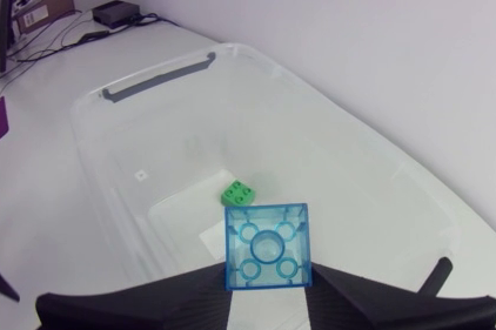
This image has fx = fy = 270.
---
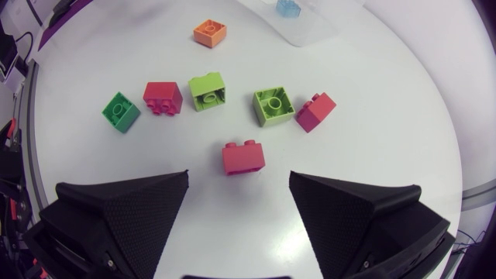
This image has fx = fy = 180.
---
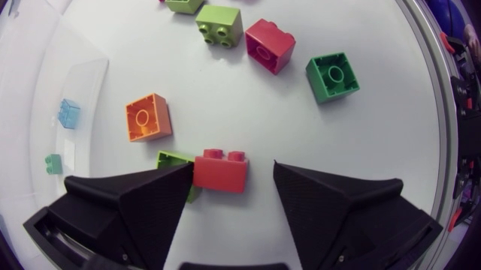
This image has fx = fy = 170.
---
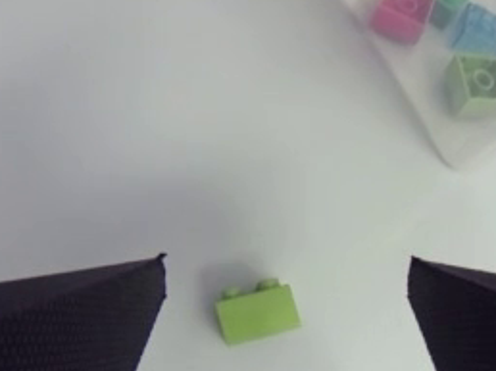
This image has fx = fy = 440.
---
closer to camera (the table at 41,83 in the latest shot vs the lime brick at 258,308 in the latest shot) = lime brick
